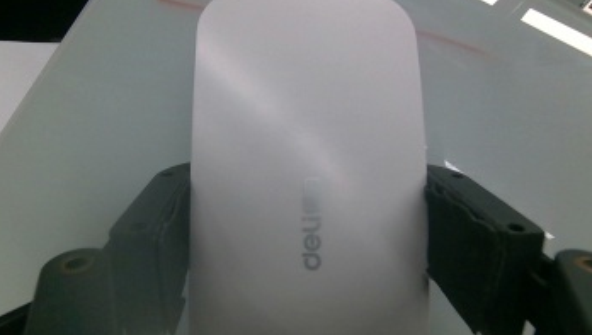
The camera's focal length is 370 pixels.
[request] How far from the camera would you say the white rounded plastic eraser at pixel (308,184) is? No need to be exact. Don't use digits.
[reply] Three inches
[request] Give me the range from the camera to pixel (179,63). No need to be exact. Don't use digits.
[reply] Six inches
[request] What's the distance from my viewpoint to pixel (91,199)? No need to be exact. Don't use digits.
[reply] Six inches
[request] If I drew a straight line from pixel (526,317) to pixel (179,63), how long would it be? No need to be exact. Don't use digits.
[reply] Five inches
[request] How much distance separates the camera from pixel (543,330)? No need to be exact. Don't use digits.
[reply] Three inches
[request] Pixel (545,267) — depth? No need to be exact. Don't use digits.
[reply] Three inches
